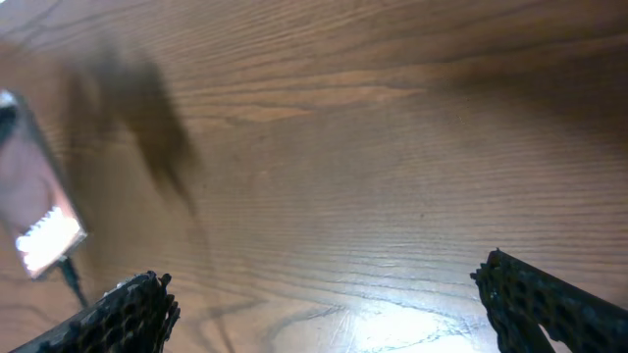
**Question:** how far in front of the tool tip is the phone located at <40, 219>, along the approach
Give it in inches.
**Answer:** Approximately 6.4 inches

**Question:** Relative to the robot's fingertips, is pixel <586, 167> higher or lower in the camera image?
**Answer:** Higher

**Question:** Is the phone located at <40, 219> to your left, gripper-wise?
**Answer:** Yes

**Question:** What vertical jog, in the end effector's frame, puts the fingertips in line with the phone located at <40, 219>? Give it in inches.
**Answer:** Down by 3.1 inches

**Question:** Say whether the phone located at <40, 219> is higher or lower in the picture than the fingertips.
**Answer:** Higher

